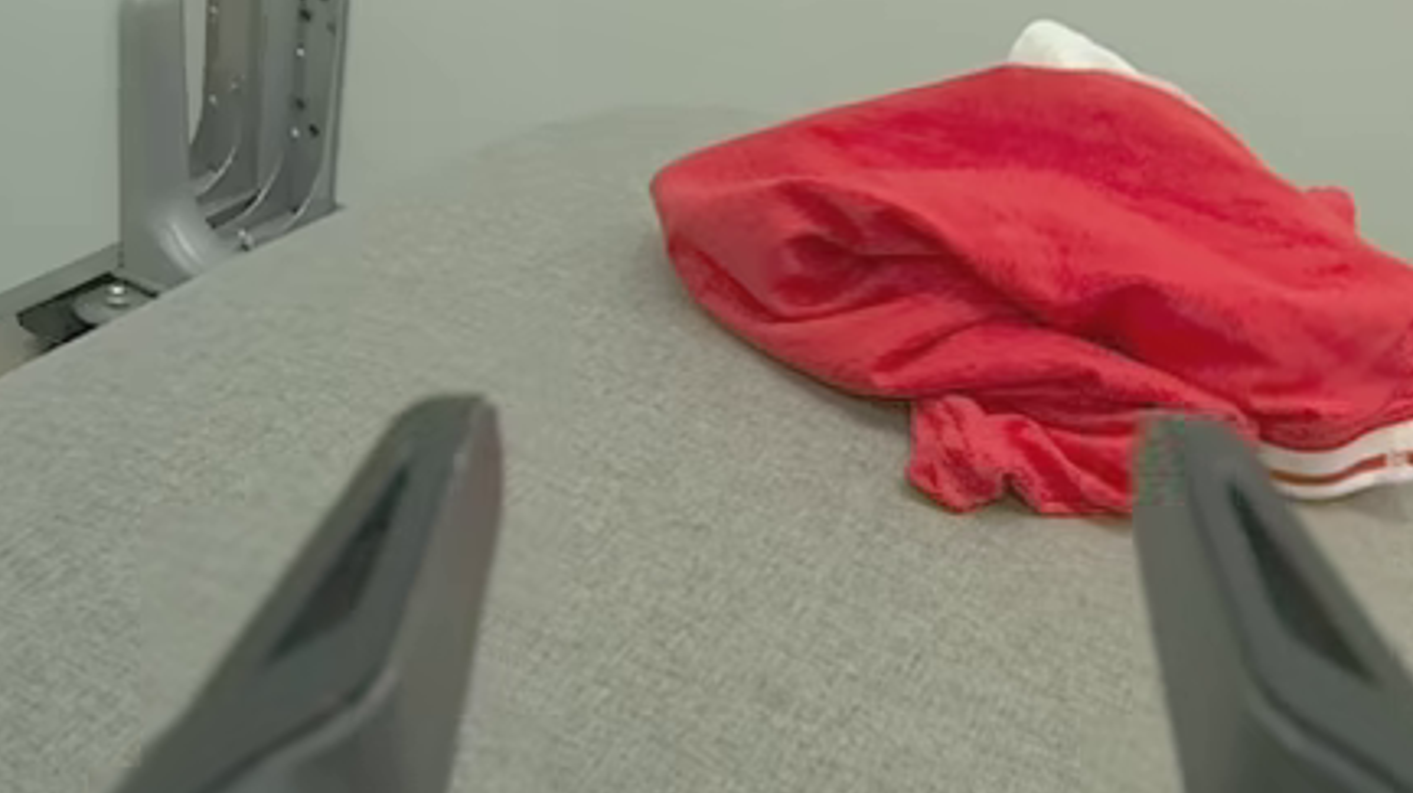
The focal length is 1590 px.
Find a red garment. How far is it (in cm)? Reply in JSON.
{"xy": [1062, 272], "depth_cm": 38.3}
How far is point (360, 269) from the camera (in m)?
0.442
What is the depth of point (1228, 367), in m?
0.383
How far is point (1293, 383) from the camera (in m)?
0.383
